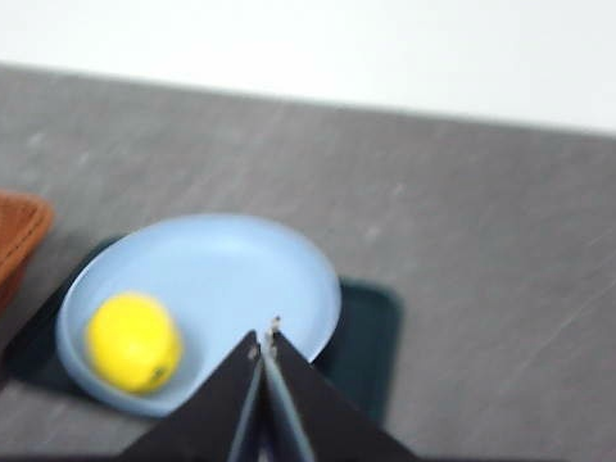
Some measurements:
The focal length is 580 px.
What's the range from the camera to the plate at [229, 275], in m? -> Approx. 0.468 meters.
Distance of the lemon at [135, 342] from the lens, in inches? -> Approx. 13.9 inches.
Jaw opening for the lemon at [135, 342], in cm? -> Approx. 6.5 centimeters.
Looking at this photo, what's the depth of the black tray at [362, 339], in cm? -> Approx. 42.2 centimeters.
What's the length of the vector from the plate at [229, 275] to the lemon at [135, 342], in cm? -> Approx. 12.9 centimeters.
